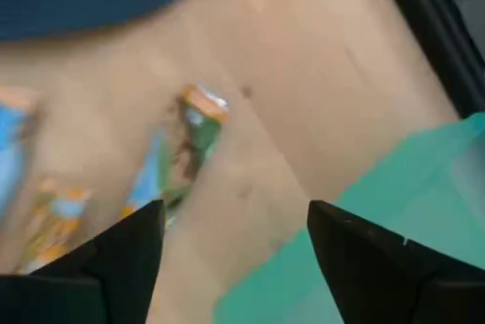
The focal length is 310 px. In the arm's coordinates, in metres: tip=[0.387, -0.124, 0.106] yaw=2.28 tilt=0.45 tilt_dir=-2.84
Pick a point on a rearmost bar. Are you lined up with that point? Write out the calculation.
Rearmost bar: pixel (186, 148)
Going straight down, the gripper lands at: (194, 193)
Offset right in the image ≈ -0.007 m
Offset up in the image ≈ 0.030 m
Image right, in the arm's axes = (cos(yaw), sin(yaw)) = (cos(2.28), sin(2.28)) = (-0.651, 0.759)
Image up, in the arm's axes = (-sin(yaw), cos(yaw)) = (-0.759, -0.651)
Move = offset right × image right + offset up × image up = -0.007 × (-0.651, 0.759) + 0.030 × (-0.759, -0.651) = (-0.018, -0.025) m
Target = tip + move = (0.387, -0.124) + (-0.018, -0.025) = (0.369, -0.149) m
Distance to move = √((-0.018)² + (-0.025)²) = 0.031 m
Lined up (within 0.02 m)? 0.031 ≥ 0.02, so no
